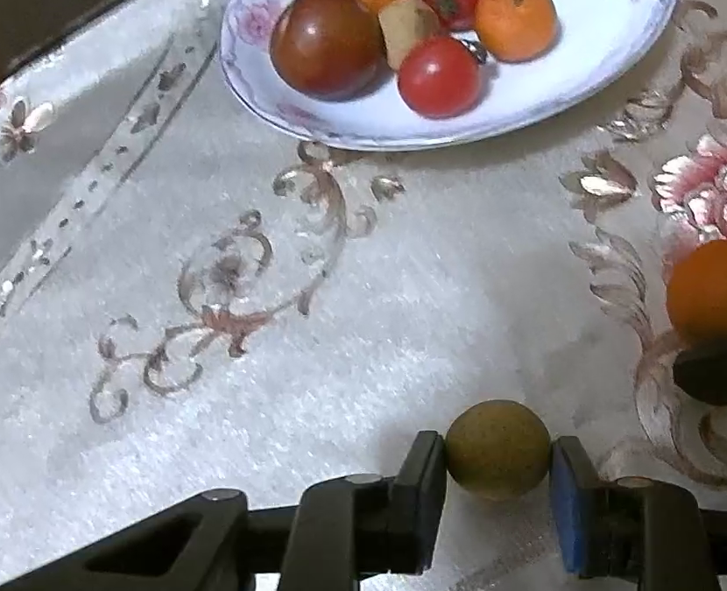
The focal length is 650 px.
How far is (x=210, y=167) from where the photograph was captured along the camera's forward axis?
10.03 inches

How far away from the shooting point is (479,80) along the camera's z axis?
0.213m

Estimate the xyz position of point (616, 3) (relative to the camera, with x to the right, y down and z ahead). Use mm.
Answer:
(93, -114, 220)

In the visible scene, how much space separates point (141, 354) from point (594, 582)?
16.4 cm

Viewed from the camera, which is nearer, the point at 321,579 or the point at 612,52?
the point at 321,579

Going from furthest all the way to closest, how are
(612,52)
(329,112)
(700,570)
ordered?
(329,112), (612,52), (700,570)

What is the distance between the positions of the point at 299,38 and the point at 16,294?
0.521 ft

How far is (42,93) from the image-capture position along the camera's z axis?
0.309m

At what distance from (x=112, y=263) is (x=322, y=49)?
115mm

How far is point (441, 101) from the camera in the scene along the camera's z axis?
212 mm

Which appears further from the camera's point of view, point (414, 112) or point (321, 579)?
point (414, 112)

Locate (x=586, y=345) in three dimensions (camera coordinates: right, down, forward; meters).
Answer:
(0.064, 0.015, 0.180)

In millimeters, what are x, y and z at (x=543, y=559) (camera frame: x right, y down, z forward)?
(45, 70, 158)

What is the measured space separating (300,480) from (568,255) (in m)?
0.106

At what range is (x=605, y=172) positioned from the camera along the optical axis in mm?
204

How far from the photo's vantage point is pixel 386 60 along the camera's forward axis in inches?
9.13

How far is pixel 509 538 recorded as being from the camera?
0.163 meters

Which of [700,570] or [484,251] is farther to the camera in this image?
[484,251]

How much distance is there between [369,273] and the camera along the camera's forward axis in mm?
213

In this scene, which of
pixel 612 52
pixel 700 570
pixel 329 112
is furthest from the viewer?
pixel 329 112

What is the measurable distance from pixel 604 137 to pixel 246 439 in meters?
0.156

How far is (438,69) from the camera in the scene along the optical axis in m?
0.207

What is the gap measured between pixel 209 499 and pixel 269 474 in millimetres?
92
